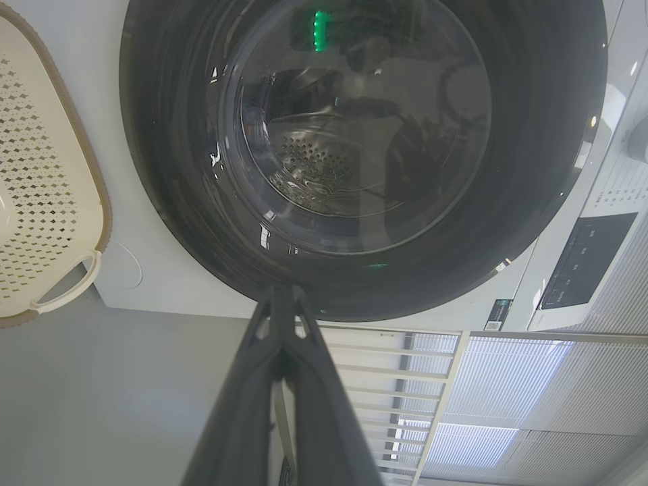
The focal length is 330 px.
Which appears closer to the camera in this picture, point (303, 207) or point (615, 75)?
point (615, 75)

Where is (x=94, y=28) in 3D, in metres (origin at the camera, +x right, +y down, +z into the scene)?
(-0.230, -0.217, 0.301)

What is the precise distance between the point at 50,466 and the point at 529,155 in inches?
29.24

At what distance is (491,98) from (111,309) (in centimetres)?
66.2

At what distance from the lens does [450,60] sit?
0.325 metres

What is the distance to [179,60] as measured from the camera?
290 mm

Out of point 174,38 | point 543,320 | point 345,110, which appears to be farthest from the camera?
point 543,320

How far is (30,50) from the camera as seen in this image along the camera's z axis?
11.47 inches

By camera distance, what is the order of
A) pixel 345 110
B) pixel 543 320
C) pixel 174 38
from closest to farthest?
pixel 174 38
pixel 345 110
pixel 543 320

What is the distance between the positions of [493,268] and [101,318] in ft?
2.020

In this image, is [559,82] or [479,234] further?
[479,234]

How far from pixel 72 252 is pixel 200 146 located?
214mm

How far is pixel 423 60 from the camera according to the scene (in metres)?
0.332

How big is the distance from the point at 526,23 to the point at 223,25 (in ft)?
0.831

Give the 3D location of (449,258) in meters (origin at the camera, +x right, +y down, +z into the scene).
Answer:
(0.142, 0.017, 0.398)

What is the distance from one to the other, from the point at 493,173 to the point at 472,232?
0.219 ft

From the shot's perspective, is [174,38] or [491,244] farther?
[491,244]

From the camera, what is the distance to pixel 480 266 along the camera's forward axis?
38.7 cm

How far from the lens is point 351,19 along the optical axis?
0.313 metres

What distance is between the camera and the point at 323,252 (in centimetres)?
42.2

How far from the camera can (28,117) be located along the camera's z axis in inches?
13.12

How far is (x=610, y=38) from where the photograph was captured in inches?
11.40

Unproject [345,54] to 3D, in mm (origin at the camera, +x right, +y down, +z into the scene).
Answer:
(22, -192, 336)
